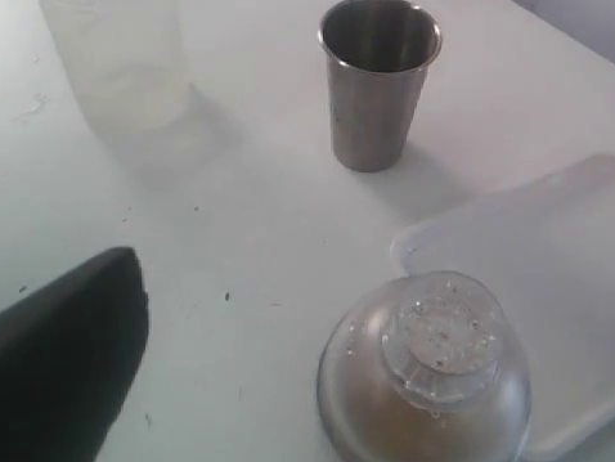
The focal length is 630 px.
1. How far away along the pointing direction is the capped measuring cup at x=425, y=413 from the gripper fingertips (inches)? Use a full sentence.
The forward distance from the fingertips along the gripper's pointing direction to the capped measuring cup at x=425, y=413 is 3.0 in.
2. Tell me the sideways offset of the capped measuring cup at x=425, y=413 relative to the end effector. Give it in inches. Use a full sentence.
Measured sideways from the fingers, the position of the capped measuring cup at x=425, y=413 is 0.3 in right.
